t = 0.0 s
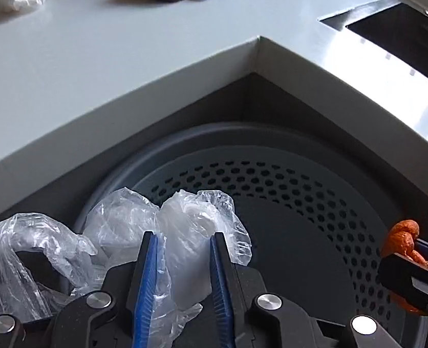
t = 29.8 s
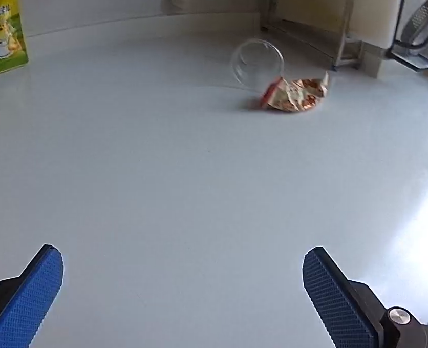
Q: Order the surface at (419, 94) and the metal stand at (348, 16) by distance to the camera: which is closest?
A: the metal stand at (348, 16)
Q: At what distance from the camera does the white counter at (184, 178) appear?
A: 26.9 cm
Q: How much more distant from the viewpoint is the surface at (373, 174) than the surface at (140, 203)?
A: 6.2 cm
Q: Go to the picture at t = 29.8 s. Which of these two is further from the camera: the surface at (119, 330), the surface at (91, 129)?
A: the surface at (91, 129)
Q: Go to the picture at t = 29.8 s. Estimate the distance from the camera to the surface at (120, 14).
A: 48.6 cm
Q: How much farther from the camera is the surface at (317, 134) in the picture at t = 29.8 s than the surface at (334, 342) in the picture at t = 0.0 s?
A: 27.7 cm
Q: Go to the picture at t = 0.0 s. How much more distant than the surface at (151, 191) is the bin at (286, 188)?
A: 5.0 cm
